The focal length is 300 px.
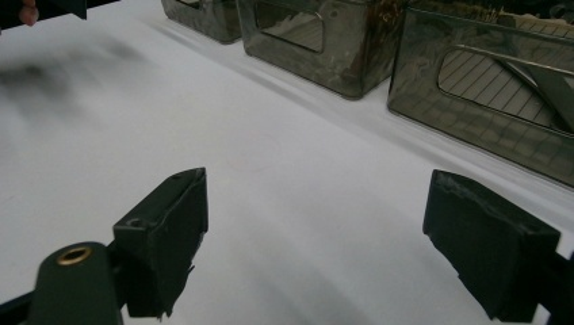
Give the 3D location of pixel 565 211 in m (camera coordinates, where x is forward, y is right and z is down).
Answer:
(0.155, 0.147, 0.026)

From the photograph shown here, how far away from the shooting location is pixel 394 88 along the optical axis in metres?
0.216

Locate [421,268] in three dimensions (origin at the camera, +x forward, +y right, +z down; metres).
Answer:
(0.141, 0.065, 0.051)

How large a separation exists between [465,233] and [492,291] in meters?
0.015

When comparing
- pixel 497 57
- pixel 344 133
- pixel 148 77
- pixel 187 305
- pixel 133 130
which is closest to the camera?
pixel 187 305

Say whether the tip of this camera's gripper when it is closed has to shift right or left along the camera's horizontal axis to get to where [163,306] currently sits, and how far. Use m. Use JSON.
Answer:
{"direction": "left", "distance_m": 0.037}

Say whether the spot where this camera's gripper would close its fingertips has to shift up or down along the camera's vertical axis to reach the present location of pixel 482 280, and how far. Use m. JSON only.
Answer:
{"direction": "down", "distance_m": 0.023}

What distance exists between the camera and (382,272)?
0.141m

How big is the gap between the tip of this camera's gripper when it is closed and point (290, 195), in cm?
6.7

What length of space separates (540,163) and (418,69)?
0.090 metres

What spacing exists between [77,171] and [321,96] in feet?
0.635

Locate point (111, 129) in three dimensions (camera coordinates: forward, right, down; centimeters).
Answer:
(24.2, -14.5, -2.7)

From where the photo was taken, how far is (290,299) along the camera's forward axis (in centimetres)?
13.6

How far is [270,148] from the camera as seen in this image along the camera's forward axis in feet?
0.686

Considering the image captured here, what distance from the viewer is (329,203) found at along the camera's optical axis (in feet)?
0.563

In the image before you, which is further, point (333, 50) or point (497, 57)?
point (333, 50)

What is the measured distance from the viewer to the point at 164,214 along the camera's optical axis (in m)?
0.067

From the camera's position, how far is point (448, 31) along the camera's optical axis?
170 millimetres

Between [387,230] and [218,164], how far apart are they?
116mm

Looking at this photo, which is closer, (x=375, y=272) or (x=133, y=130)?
(x=375, y=272)

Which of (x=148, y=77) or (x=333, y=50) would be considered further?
(x=148, y=77)

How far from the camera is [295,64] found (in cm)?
26.8

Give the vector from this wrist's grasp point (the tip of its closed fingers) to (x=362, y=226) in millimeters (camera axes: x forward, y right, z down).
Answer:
(47, 32, 28)

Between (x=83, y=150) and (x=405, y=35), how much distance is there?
0.248 metres

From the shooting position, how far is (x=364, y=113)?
228mm

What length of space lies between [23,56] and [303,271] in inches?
17.37

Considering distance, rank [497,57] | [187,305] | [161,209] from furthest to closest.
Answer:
[497,57] → [187,305] → [161,209]
